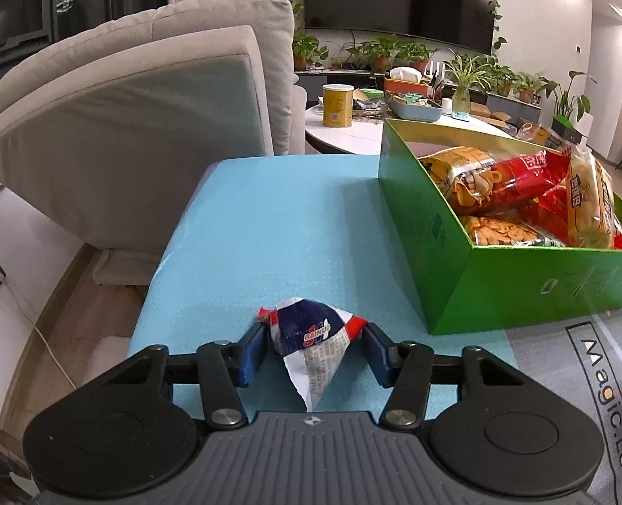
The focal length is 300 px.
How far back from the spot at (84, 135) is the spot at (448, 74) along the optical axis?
64.4 inches
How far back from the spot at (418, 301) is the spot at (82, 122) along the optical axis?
3.3 inches
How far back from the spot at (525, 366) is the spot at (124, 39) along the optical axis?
4.8 inches
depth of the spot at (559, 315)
6.0 inches
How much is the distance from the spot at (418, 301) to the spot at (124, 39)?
18.0 inches
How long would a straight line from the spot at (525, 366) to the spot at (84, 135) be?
20.1 inches
